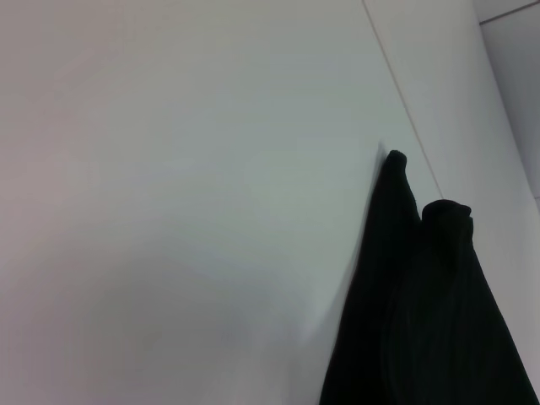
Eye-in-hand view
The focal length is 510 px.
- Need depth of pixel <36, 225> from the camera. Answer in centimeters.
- Roughly 11.7cm from the viewpoint.
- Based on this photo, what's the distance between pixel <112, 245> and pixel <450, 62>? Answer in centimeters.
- Straight line: 54.8cm.
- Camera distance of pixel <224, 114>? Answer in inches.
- Estimated at 7.5in.
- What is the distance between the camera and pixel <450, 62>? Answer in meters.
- Pixel <450, 62> sits about 0.589m away.
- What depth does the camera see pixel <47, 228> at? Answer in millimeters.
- It's about 119mm away.
